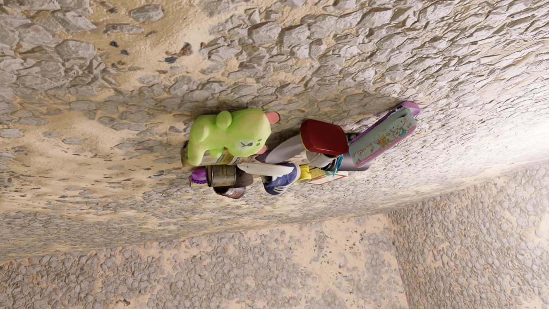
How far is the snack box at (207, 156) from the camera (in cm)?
108.8
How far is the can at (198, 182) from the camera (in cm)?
136.0
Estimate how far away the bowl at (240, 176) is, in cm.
128.9
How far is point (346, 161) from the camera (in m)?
1.243
